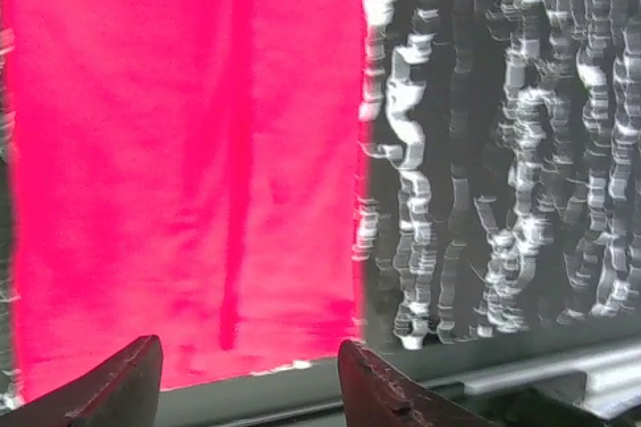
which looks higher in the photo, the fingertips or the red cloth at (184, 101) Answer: the red cloth at (184, 101)
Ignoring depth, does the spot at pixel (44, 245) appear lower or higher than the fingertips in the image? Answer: higher
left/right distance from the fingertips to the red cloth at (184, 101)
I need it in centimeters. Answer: 4.2 to the left
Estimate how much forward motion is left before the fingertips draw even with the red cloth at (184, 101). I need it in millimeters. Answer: 204
